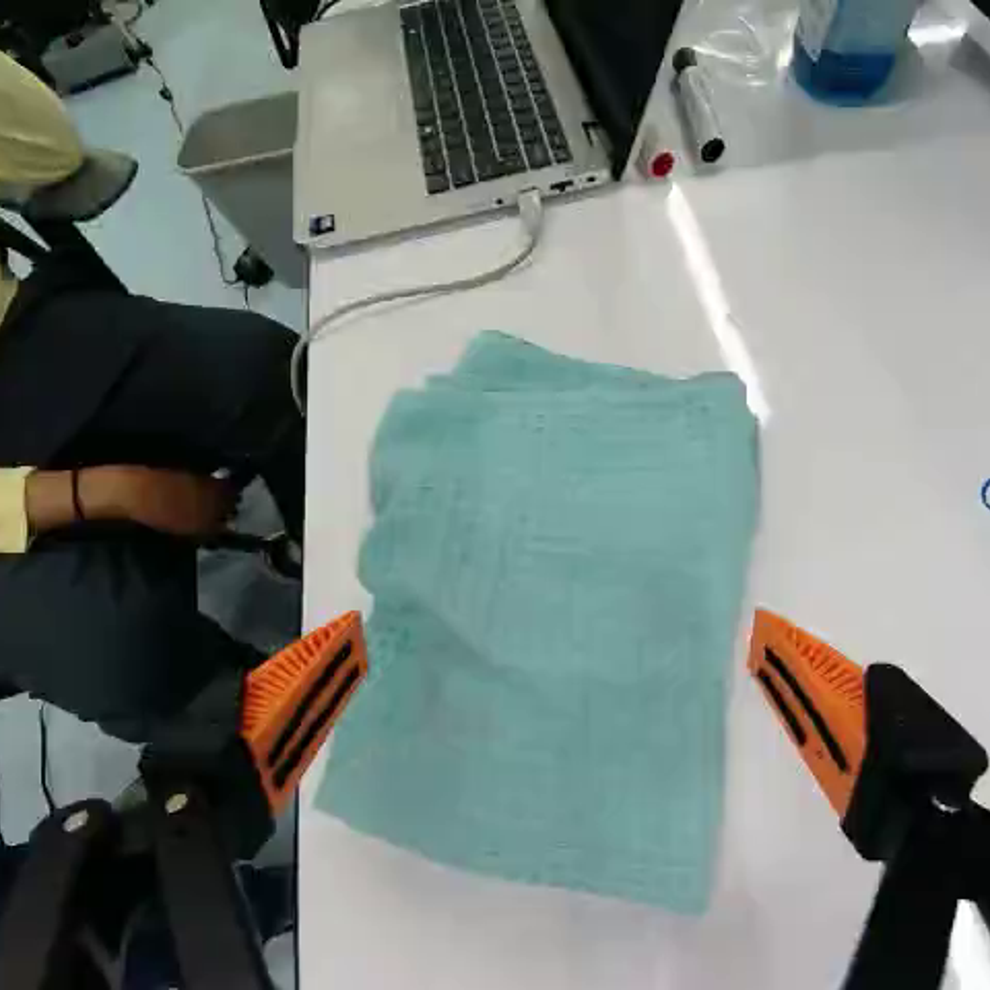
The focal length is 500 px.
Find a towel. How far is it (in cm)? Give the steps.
Position in the image: (553, 597)
Endpoints: (508, 877), (589, 361)
Apparent size = √((589 − 508)² + (877 − 361)²) = 522 px
Physical size ≈ 23.6 cm
Distance from the camera = focal length × physical size / apparent size = 500 × 23.6 / 522 = 22.6 cm
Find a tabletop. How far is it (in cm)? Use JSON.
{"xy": [863, 413], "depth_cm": 25.5}
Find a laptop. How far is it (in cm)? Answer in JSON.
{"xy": [355, 137], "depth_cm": 37.2}
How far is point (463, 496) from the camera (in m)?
0.238
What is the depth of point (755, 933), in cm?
17.3
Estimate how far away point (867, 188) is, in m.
0.318
